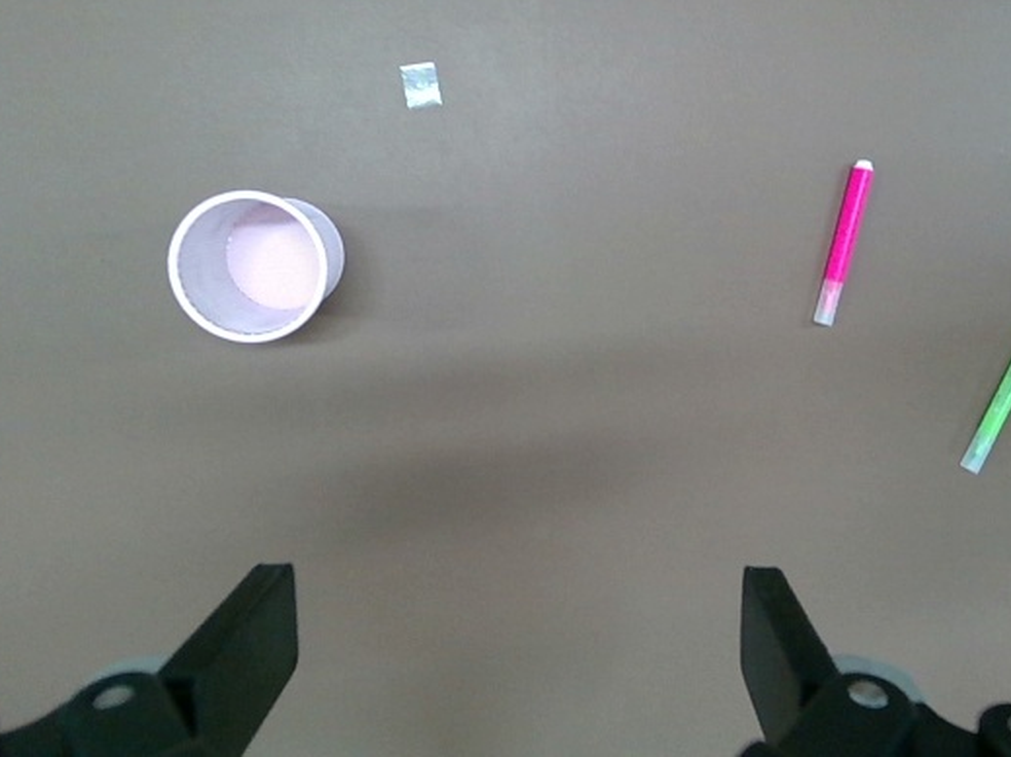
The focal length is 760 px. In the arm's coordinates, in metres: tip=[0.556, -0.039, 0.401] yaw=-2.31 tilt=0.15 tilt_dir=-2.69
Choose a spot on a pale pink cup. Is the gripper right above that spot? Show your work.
Pale pink cup: at (252, 265)
Where the gripper would land: (479, 307)
Gap right in the image ≈ -0.155 m
Gap up in the image ≈ 0.036 m
Image right, in the arm's axes = (cos(yaw), sin(yaw)) = (cos(-2.31), sin(-2.31)) = (-0.674, -0.739)
Image up, in the arm's axes = (-sin(yaw), cos(yaw)) = (0.739, -0.674)
Move = gap right × image right + gap up × image up = -0.155 × (-0.674, -0.739) + 0.036 × (0.739, -0.674) = (0.131, 0.090) m
Target = tip + move = (0.556, -0.039) + (0.131, 0.090) = (0.687, 0.051) m
Length of the move = √(0.131² + 0.090²) = 0.159 m
Lined up (within 0.02 m)? 0.159 ≥ 0.02, so no
